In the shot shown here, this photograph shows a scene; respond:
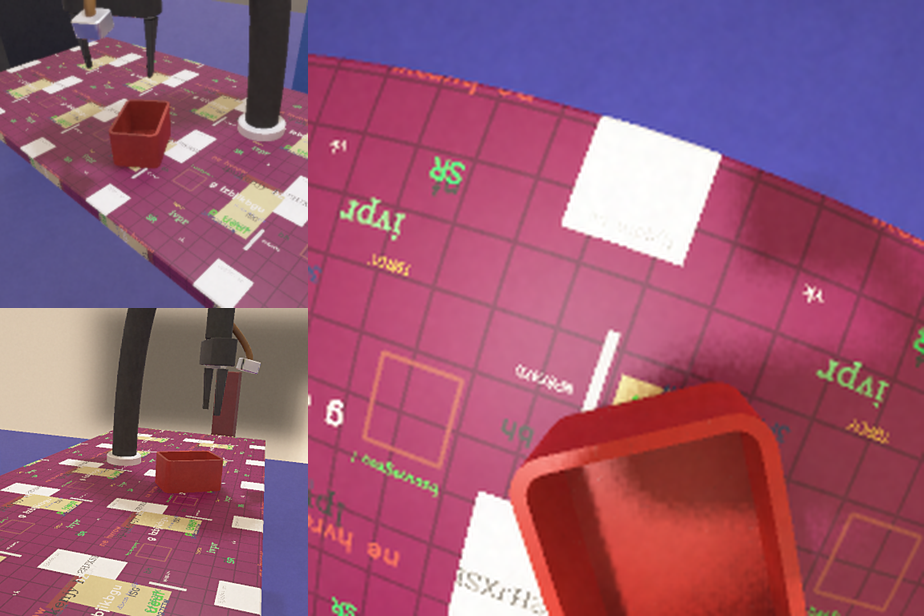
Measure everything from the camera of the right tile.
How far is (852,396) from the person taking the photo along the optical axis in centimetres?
24.1

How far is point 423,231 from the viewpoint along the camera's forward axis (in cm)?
25.2

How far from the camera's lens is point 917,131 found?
1.135 m

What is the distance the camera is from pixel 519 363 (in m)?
0.250

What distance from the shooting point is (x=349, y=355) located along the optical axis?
10.06 inches

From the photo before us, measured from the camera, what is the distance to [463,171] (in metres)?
0.250

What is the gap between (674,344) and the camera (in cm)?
24.6

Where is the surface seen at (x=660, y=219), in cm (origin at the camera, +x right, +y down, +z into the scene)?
(1.8, -3.7, 24.5)

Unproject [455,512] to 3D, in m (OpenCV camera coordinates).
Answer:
(-0.075, 0.091, 0.254)

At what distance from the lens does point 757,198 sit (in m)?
0.242

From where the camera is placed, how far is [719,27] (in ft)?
3.805

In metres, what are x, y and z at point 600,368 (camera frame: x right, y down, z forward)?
(-0.006, 0.025, 0.248)
